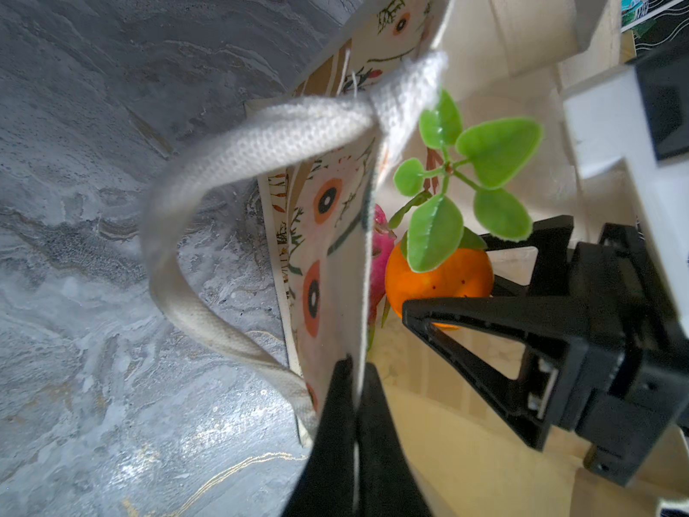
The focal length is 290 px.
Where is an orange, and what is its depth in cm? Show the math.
Location: (463, 277)
Endpoints: (385, 283), (488, 259)
Span in the image = sqrt((488 - 385)**2 + (283 - 259)**2) = 106 px
Actual span ~ 6.3 cm
Depth = focal length * actual span / span in the image = 290 * 6.3 / 106 = 17.2 cm
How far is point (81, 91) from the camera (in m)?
0.258
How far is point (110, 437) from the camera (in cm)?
23.6
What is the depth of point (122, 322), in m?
0.250
